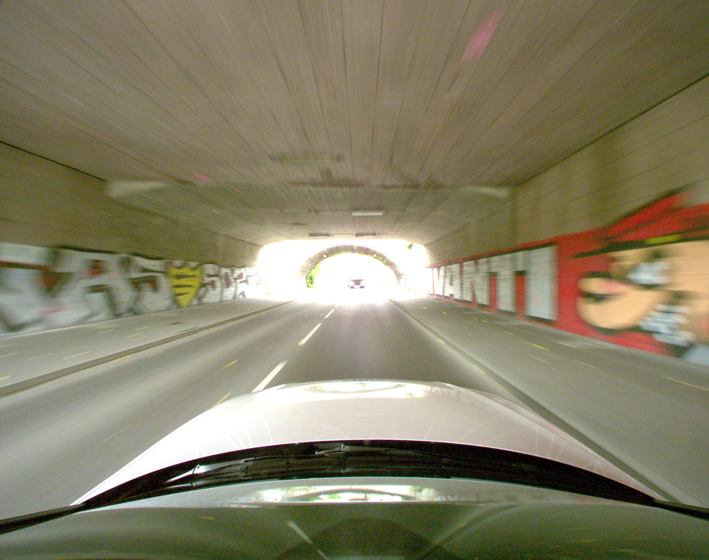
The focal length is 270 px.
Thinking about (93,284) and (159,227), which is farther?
(159,227)

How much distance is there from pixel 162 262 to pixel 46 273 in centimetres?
421

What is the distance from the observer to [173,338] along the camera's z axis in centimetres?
698

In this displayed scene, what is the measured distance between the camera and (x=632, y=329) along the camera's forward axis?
5.36 metres

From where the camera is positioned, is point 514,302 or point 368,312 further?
point 368,312

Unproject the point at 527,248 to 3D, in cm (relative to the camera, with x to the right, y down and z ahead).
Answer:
(554, -97, 877)

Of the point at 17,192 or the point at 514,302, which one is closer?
the point at 17,192

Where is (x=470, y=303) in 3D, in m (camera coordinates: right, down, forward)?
(5.63, 1.23, 13.44)

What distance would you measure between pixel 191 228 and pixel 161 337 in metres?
8.21

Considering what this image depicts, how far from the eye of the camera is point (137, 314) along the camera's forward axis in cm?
1011

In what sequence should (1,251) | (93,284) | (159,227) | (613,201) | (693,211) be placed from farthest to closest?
(159,227)
(93,284)
(1,251)
(613,201)
(693,211)

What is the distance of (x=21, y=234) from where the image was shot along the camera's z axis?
658 centimetres

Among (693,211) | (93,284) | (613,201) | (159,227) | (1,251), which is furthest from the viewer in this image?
(159,227)

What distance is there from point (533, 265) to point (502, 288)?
2.08 metres

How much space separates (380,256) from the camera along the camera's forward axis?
36.0 meters

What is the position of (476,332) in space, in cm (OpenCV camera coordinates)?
(307, 142, 698)

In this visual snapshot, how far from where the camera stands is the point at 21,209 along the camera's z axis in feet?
21.7

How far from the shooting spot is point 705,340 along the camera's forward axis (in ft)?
13.8

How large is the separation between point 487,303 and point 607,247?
589 cm

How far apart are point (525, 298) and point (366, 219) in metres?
8.91

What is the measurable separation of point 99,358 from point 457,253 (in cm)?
1509

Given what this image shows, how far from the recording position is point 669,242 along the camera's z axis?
186 inches

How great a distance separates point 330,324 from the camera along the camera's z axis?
30.1ft
